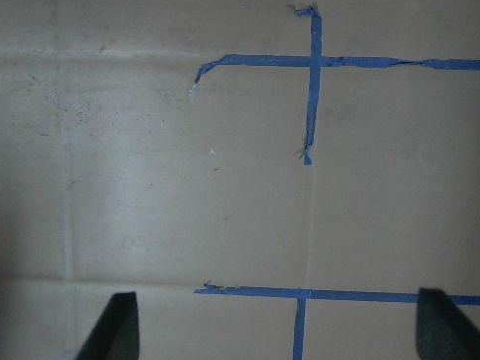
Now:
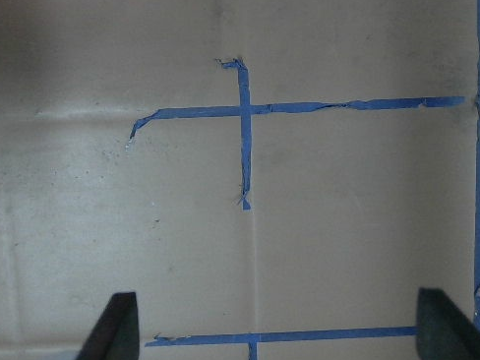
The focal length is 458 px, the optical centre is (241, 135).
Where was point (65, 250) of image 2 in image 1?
[121, 191]
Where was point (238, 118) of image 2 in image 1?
[307, 69]
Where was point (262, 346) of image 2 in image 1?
[310, 303]
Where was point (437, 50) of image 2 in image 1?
out of view
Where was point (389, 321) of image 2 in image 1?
[442, 288]
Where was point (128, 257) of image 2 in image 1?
[184, 203]
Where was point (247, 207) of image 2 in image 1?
[308, 162]
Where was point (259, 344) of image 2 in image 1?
[308, 300]
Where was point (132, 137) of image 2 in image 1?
[196, 81]
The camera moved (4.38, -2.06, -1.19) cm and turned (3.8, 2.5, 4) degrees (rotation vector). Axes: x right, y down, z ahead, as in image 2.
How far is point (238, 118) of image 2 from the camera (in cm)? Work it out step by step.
In image 1: (307, 69)
Lens distortion: small
With the camera's turn undone = (307, 69) rotated by (-3.8, -2.5, -4) degrees = (283, 96)
Disparity in x = 283 - 238 = 45 px
Pixels from centre = 283 - 241 = 42 px
Depth = (focal length * move right - pixels from centre * move ahead) / disparity = (458 * 4.38 - 42 * (-1.19)) / 45 = (2006.04 - (-49.98)) / 45 = 2056.02 / 45 = 45.7 cm
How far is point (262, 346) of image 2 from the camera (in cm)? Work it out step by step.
In image 1: (310, 303)
Lens distortion: small
With the camera's turn undone = (310, 303) rotated by (-3.8, -2.5, -4) degrees = (304, 332)
Disparity in x = 304 - 262 = 42 px
Pixels from centre = 304 - 241 = 63 px
Depth = (focal length * move right - pixels from centre * move ahead) / disparity = (458 * 4.38 - 63 * (-1.19)) / 42 = (2006.04 - (-74.97)) / 42 = 2081.01 / 42 = 49.5 cm
